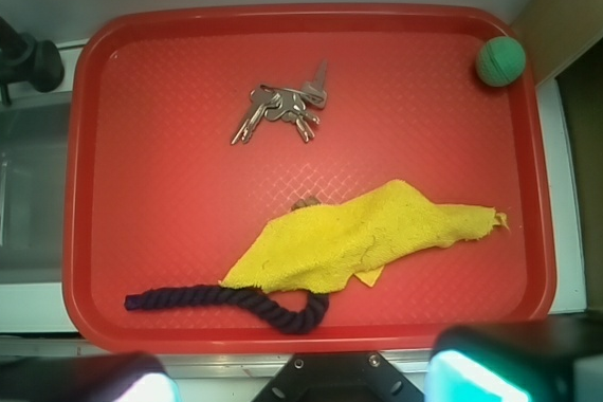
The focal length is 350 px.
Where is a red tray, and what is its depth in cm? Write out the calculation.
Pixel: (86, 184)
Edges: (66, 186), (545, 170)
Apparent size = sqrt((545 - 66)**2 + (186 - 170)**2) = 479 px
True size ~ 40.9 cm
Depth = focal length * true size / apparent size = 350 * 40.9 / 479 = 29.9 cm
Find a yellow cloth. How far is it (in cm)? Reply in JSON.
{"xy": [365, 243], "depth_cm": 27.7}
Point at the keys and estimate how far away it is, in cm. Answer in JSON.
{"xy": [280, 110], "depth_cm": 30.3}
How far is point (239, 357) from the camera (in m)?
0.29
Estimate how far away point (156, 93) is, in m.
0.30
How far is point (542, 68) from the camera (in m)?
0.28
